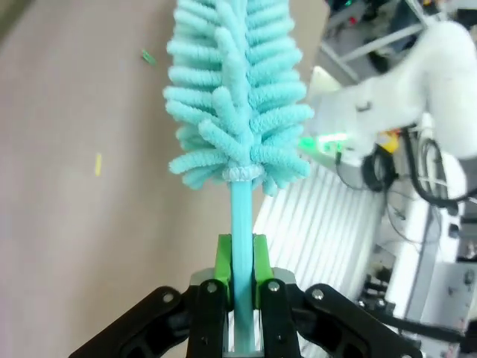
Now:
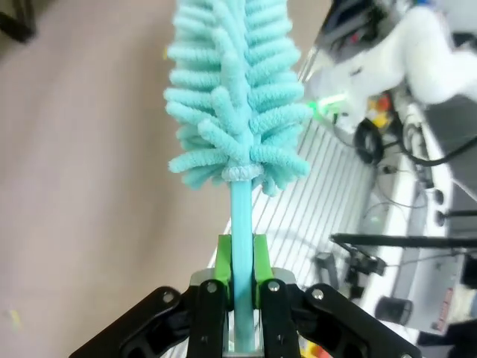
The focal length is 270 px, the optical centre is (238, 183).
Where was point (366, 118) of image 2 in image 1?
[374, 142]
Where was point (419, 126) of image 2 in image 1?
[434, 139]
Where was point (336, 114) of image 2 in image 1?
[339, 151]
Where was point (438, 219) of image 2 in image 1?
[452, 232]
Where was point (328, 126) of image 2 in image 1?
[329, 166]
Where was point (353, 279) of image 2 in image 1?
hidden
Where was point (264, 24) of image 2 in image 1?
moved
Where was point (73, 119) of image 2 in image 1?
[15, 277]
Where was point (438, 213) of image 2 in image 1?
[453, 226]
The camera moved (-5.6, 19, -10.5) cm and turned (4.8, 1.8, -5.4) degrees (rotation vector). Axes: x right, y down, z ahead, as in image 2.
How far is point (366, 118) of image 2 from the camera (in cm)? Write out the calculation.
Match in image 1: (374, 142)
Lens distortion: too large to triangulate
Estimated depth ≈ 79.1 cm
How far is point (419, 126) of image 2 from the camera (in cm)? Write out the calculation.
Match in image 1: (434, 139)
Lens distortion: too large to triangulate
Estimated depth ≈ 86.2 cm
